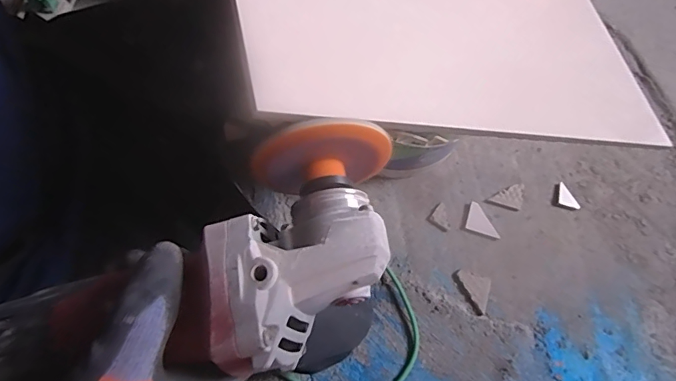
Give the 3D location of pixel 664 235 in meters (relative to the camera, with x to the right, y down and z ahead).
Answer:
(0.555, 0.077, 0.771)

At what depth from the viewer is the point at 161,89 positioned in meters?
0.471

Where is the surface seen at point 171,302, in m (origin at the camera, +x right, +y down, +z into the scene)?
(-0.075, 0.050, 0.203)

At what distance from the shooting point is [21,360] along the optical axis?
0.728 ft

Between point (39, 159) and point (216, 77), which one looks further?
point (216, 77)

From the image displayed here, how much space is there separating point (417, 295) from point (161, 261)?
55.4 cm

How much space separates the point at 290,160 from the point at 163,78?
0.300 meters

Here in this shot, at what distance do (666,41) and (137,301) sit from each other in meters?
1.128

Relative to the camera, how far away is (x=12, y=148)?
0.321 metres

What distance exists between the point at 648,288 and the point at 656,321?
51mm

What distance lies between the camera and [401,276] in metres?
0.717

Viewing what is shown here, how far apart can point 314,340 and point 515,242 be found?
15.52 inches

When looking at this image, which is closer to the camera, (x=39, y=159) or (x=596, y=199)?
(x=39, y=159)

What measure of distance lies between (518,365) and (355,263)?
1.870 ft

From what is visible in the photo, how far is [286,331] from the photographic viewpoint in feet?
0.683

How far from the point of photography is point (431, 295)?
2.321 feet

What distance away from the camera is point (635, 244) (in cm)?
76.0

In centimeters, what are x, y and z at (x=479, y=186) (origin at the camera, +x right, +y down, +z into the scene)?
(24.8, -0.6, 79.1)

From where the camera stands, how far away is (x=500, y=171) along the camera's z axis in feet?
2.632

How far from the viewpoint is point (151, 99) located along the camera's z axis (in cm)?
45.8

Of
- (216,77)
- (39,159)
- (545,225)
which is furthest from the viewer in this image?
(545,225)

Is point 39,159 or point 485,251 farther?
point 485,251

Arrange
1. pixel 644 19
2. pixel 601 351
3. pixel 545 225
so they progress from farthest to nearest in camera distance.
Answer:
pixel 644 19 → pixel 545 225 → pixel 601 351
